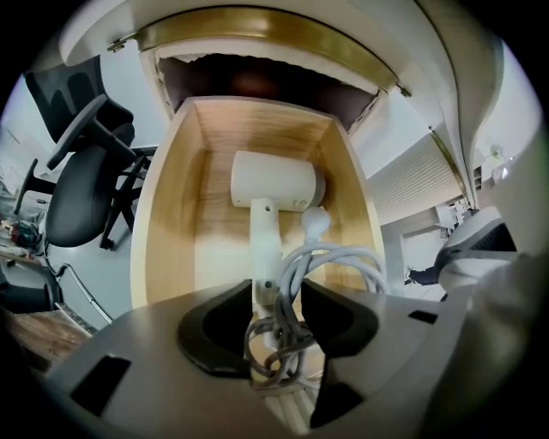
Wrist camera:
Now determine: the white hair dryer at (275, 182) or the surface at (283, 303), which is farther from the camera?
The white hair dryer at (275, 182).
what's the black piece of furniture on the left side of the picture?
chair
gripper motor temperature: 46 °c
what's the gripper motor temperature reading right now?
the gripper motor is reading 46 °c.
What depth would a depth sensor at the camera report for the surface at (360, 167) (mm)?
137 millimetres.
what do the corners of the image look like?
dark, with black vignetting
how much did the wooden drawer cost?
i can't tell its price from a photo.
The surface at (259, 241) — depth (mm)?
117 millimetres.
